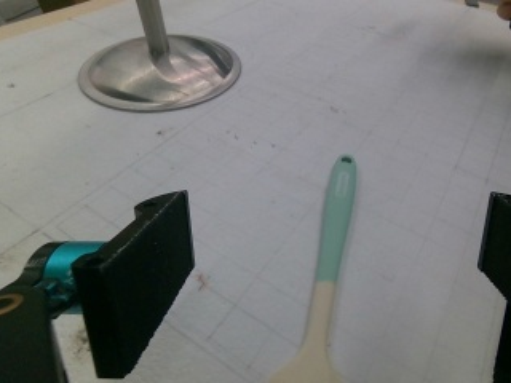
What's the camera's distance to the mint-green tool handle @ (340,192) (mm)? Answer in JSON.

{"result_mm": 235}

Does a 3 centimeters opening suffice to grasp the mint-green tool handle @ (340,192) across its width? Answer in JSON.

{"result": true}

